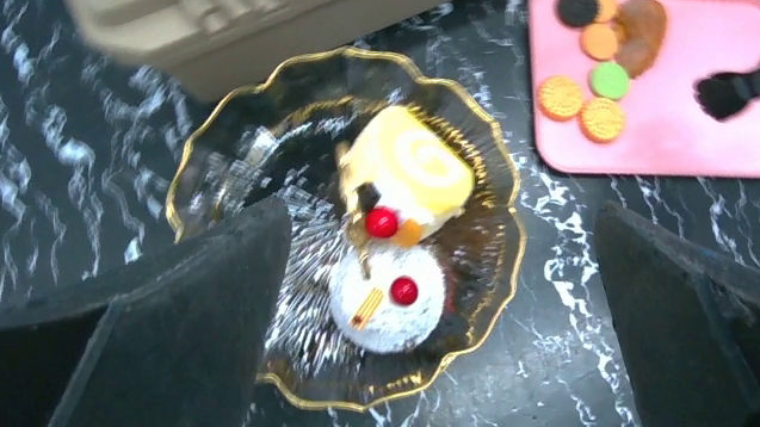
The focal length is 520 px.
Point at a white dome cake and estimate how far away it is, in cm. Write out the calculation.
Pixel: (385, 307)
Endpoints: (331, 298), (446, 298)
Span in pixels = 446 - 331 = 115 px
True span ~ 5.5 cm
Depth = focal length * true span / span in pixels = 520 * 5.5 / 115 = 24.9 cm
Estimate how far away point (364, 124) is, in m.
0.261
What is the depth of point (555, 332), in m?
0.498
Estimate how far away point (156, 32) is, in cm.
32.9
